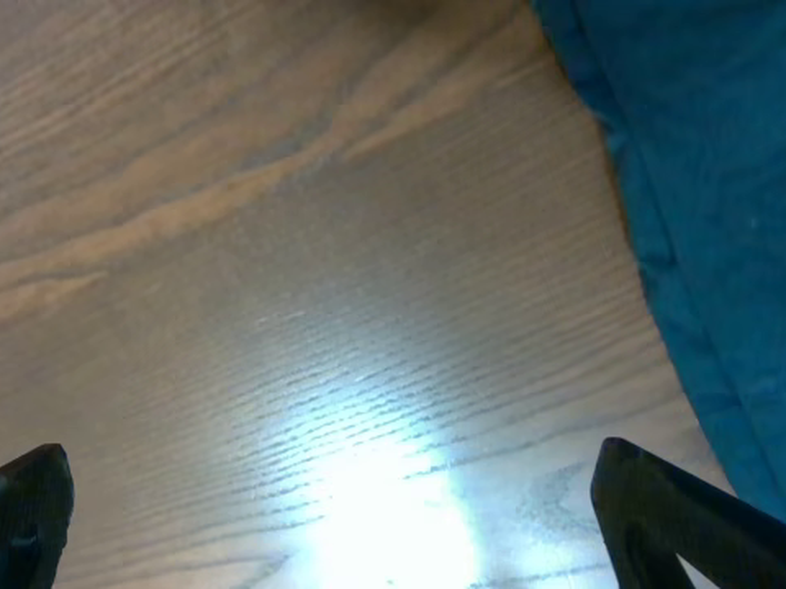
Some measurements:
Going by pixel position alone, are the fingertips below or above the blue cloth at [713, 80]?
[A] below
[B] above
[A] below
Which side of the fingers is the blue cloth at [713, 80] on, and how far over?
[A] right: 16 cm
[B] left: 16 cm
[A] right: 16 cm
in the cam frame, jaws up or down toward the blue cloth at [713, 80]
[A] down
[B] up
[B] up
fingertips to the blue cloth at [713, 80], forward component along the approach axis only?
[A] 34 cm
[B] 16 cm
[B] 16 cm
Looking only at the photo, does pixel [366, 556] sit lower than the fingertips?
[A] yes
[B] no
[A] yes
